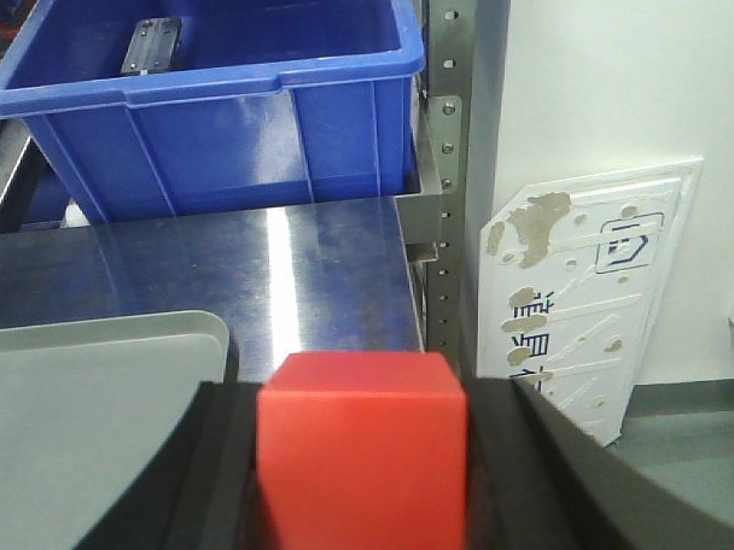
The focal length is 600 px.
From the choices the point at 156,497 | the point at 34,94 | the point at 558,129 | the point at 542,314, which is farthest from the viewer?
the point at 542,314

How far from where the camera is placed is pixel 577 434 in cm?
9.0

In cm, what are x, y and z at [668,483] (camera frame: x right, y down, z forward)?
(59.4, 41.1, 121.4)

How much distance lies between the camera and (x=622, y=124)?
2.612 ft

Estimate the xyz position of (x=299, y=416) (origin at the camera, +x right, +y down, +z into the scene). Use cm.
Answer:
(-1.0, 2.1, 9.1)

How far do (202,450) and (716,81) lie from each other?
34.00 inches

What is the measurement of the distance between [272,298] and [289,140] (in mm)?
144

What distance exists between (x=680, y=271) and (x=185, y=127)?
834mm

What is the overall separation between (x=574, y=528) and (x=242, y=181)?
0.513 metres

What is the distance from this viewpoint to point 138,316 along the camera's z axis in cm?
44.1

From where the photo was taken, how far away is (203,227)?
0.552m

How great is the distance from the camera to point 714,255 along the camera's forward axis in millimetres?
974

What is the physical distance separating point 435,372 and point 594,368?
1052mm

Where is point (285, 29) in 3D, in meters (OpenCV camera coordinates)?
(-0.109, -0.329, 0.795)

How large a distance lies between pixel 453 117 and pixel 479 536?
63.7 cm

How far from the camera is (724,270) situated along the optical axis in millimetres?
1000

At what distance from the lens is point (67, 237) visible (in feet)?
1.829

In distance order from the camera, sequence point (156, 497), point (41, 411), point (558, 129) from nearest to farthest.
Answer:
point (156, 497) → point (41, 411) → point (558, 129)

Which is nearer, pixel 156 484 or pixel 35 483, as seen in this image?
pixel 156 484

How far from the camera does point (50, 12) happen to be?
0.562 metres

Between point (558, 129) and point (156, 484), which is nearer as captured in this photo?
point (156, 484)

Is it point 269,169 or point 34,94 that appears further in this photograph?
point 269,169

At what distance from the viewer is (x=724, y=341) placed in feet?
3.701
